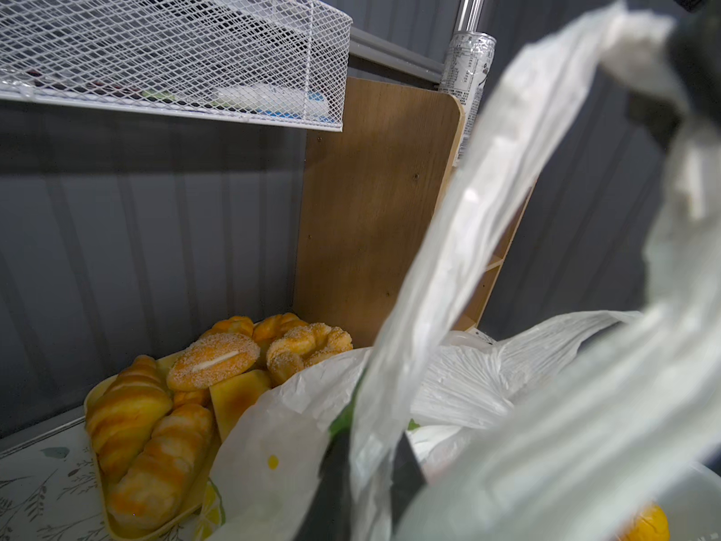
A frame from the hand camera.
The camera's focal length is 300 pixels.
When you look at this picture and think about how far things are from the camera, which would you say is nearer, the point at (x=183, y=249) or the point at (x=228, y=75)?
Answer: point at (x=228, y=75)
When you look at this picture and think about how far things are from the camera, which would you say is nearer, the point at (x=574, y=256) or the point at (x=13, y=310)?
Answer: point at (x=13, y=310)
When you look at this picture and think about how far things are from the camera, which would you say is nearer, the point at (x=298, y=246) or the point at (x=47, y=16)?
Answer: point at (x=47, y=16)
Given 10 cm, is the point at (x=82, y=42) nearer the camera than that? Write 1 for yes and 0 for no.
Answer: 0
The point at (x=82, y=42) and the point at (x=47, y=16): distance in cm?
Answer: 1.7
